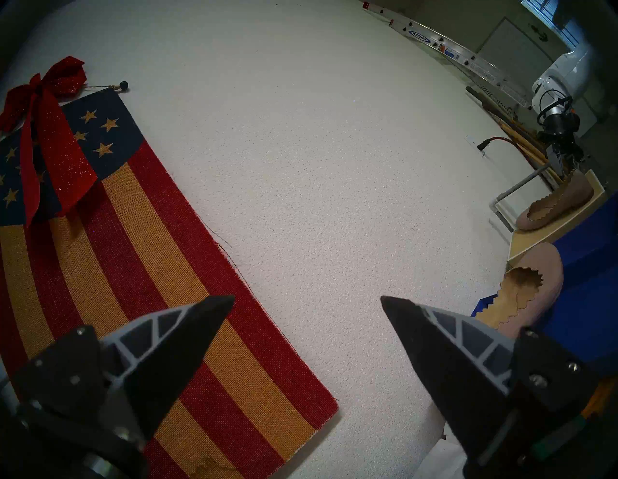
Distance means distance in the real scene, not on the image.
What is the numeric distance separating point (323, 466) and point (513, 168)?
4.765ft

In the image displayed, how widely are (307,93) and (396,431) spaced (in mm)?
787

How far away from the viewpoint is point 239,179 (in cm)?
41.6

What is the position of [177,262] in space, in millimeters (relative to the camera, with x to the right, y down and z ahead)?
(-176, 32, 306)

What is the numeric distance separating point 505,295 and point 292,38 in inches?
42.11

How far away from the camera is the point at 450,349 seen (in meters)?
0.066

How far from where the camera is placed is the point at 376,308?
389 mm

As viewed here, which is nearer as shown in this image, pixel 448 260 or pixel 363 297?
pixel 363 297

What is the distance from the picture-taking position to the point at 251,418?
9.86 inches

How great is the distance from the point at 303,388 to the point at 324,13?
1796 millimetres

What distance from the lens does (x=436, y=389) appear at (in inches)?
2.74

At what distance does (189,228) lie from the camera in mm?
332

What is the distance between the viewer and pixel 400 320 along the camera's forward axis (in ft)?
0.309

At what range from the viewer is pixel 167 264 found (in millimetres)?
299

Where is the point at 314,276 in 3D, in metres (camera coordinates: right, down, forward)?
(0.012, 0.061, 0.378)

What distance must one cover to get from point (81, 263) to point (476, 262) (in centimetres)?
77.2

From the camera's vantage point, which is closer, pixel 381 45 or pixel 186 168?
pixel 186 168

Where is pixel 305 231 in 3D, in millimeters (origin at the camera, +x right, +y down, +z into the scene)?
(-2, -12, 413)

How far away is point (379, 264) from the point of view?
0.437 metres

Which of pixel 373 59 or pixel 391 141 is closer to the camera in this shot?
pixel 391 141

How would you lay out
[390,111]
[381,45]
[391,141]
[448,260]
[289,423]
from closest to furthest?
[289,423], [448,260], [391,141], [390,111], [381,45]

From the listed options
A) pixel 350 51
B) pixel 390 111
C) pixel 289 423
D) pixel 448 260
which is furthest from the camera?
pixel 350 51

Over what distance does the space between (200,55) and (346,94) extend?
17.72 inches
